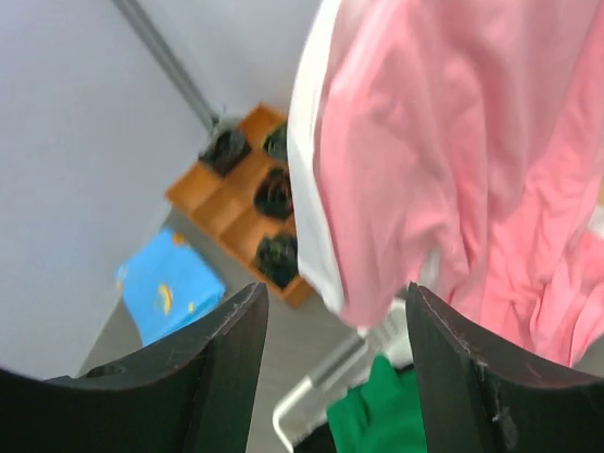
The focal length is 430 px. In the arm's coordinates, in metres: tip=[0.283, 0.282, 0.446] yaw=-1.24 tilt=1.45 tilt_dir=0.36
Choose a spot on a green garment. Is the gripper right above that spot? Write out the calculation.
Green garment: pixel (375, 424)
Spot straight below the gripper: (440, 450)
Gap right in the picture ≈ -0.047 m
Gap up in the picture ≈ 0.008 m
Picture right, in the arm's axes = (cos(yaw), sin(yaw)) = (cos(-1.24), sin(-1.24)) = (0.325, -0.946)
Picture up, in the arm's axes = (-sin(yaw), cos(yaw)) = (0.946, 0.325)
Move = gap right × picture right + gap up × picture up = -0.047 × (0.325, -0.946) + 0.008 × (0.946, 0.325) = (-0.008, 0.047) m
Goal = tip + move = (0.283, 0.282) + (-0.008, 0.047) = (0.275, 0.329) m
Length of the move = √((-0.008)² + 0.047²) = 0.048 m
Lined up (within 0.02 m)? 0.048 ≥ 0.02, so no
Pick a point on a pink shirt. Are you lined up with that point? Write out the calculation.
Pink shirt: pixel (472, 108)
Spot straight below the gripper: (440, 450)
Gap right in the picture ≈ 0.072 m
Gap up in the picture ≈ 0.171 m
Picture right, in the arm's axes = (cos(yaw), sin(yaw)) = (cos(-1.24), sin(-1.24)) = (0.325, -0.946)
Picture up, in the arm's axes = (-sin(yaw), cos(yaw)) = (0.946, 0.325)
Move = gap right × picture right + gap up × picture up = 0.072 × (0.325, -0.946) + 0.171 × (0.946, 0.325) = (0.185, -0.013) m
Goal = tip + move = (0.283, 0.282) + (0.185, -0.013) = (0.468, 0.269) m
Length of the move = √(0.185² + (-0.013)²) = 0.185 m
Lined up (within 0.02 m)? 0.185 ≥ 0.02, so no
